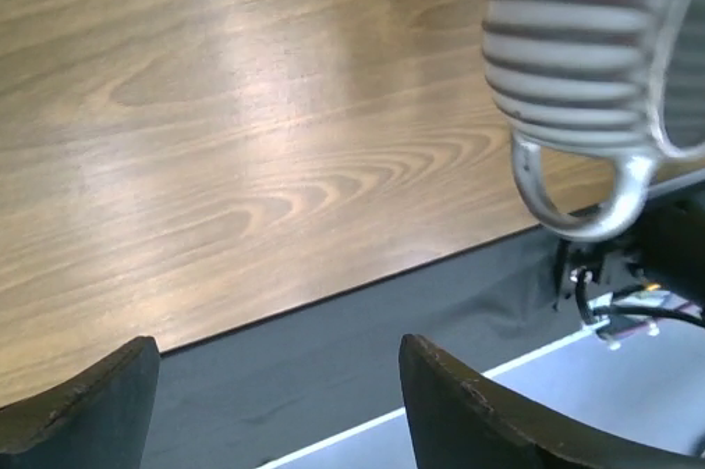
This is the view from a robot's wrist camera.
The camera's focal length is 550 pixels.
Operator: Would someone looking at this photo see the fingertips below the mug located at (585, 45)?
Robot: yes
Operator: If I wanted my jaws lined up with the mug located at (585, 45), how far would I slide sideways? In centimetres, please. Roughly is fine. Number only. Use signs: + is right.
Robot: +10
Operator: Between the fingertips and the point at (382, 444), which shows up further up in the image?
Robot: the fingertips
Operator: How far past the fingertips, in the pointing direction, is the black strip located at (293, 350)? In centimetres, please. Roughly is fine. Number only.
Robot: 11
